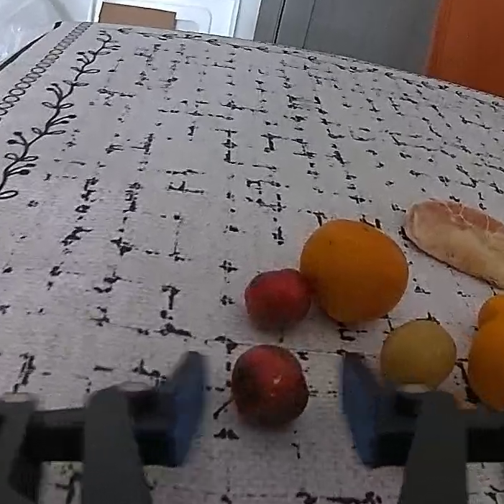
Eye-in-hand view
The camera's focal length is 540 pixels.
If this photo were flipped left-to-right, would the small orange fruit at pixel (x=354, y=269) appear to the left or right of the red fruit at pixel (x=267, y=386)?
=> left
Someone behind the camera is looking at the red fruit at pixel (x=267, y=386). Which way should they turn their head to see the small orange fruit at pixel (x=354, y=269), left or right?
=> right
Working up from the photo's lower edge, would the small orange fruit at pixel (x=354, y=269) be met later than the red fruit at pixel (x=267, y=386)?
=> yes
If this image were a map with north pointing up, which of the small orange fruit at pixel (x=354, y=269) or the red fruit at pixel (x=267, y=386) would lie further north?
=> the small orange fruit
